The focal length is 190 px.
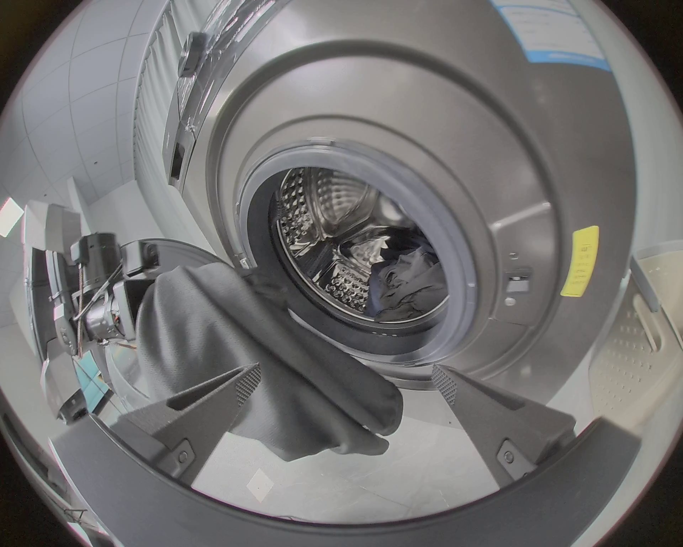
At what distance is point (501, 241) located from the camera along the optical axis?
0.100 metres

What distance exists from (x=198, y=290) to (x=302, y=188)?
437 mm

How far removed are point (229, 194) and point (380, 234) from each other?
0.365 m

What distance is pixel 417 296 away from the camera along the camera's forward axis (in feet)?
1.044

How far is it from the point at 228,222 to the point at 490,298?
0.354 metres

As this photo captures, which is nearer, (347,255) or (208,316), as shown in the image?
(208,316)

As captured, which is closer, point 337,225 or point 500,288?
point 500,288

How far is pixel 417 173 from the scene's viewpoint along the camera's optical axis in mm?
106

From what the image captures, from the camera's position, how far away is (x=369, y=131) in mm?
104

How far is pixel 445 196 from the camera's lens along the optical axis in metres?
0.105

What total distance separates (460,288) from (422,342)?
4.93 inches

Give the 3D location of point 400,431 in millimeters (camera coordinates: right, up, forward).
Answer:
(157, -423, 386)

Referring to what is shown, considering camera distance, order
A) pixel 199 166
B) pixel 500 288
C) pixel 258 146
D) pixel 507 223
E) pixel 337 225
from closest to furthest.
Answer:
pixel 507 223 < pixel 500 288 < pixel 258 146 < pixel 199 166 < pixel 337 225

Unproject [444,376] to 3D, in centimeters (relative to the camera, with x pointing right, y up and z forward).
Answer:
(5.6, -5.6, 8.4)

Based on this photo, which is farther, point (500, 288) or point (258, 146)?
point (258, 146)

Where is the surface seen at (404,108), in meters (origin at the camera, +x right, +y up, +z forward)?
(0.037, 0.098, 0.083)

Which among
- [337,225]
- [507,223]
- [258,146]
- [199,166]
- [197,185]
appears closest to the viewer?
[507,223]

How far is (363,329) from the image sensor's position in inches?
13.55

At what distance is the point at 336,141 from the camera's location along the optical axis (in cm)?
11.7

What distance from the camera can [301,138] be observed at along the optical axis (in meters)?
0.128

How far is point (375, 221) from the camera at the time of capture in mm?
453

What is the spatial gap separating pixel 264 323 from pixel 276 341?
0.64 inches

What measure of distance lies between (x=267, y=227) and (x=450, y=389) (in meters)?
0.304
